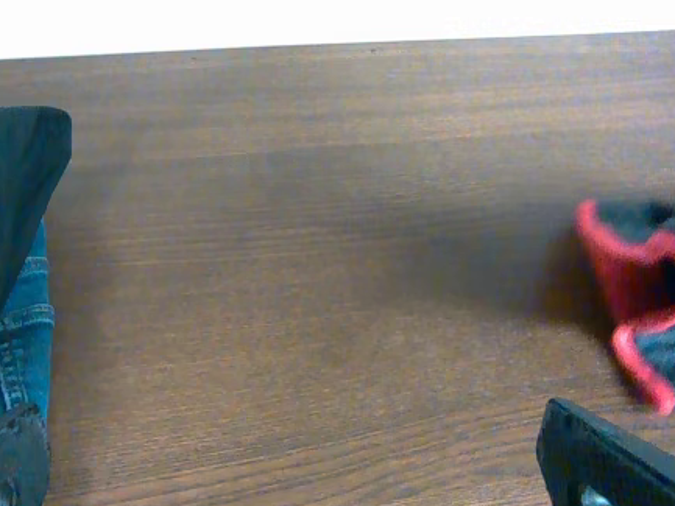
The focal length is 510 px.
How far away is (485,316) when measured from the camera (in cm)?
36.1

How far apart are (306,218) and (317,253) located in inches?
1.27

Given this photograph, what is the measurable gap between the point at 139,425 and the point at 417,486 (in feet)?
0.538

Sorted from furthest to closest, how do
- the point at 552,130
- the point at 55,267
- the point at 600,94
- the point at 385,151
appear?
the point at 600,94 > the point at 552,130 > the point at 385,151 > the point at 55,267

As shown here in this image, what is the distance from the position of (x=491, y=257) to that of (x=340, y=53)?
0.264m

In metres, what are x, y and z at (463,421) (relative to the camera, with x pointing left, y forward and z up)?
(-0.077, 0.317, -0.103)

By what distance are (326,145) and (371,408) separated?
0.742ft

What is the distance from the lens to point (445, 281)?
37.4cm

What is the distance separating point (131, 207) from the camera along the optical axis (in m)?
0.375

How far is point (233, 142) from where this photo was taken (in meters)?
0.425

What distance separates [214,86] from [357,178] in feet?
0.547

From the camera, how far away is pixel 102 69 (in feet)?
1.505

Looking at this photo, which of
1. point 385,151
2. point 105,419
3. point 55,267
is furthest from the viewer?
point 385,151

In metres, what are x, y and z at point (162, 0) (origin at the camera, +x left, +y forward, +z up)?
(0.159, 0.446, 0.230)

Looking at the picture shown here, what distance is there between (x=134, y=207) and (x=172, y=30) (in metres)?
0.203

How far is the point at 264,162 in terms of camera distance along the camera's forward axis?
0.417 m

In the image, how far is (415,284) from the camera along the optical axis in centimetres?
36.9

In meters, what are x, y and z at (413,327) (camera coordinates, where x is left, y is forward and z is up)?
(-0.051, 0.349, -0.051)

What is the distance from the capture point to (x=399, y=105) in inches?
18.76

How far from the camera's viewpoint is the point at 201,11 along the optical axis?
463 millimetres

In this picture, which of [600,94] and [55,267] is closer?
[55,267]

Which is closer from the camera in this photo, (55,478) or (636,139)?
(55,478)

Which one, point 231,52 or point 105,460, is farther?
point 231,52
